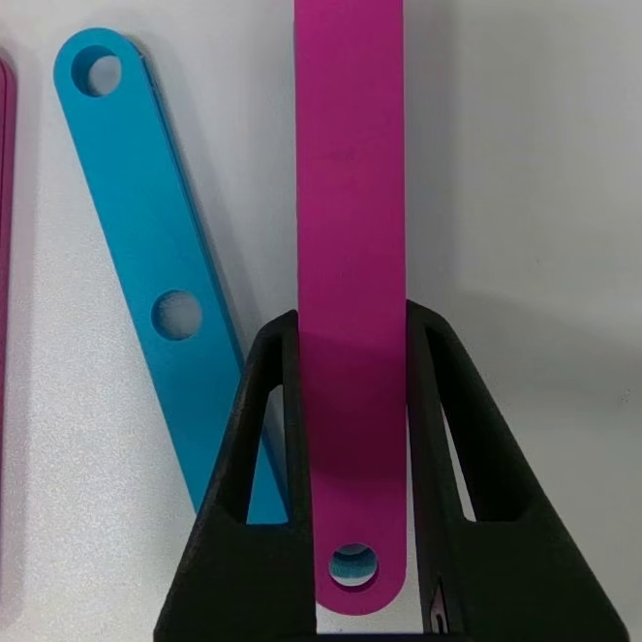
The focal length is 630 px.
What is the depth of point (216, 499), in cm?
9.0
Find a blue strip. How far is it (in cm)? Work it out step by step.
Position in the image: (151, 260)
Opposite edges: (118, 278), (209, 248)
Apparent span = √((209 - 118)² + (278 - 248)²) = 96 px
Real span ≈ 1.9 cm
Distance from the camera = focal length · real span / apparent span = 630 · 1.9 / 96 = 12.5 cm
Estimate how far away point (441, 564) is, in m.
0.085
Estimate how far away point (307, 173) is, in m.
0.112
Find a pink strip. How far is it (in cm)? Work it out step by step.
Position in the image: (351, 242)
Opposite edges: (298, 309), (406, 307)
Apparent span = √((406 - 298)² + (309 - 307)²) = 108 px
Real span ≈ 1.9 cm
Distance from the camera = focal length · real span / apparent span = 630 · 1.9 / 108 = 11.1 cm
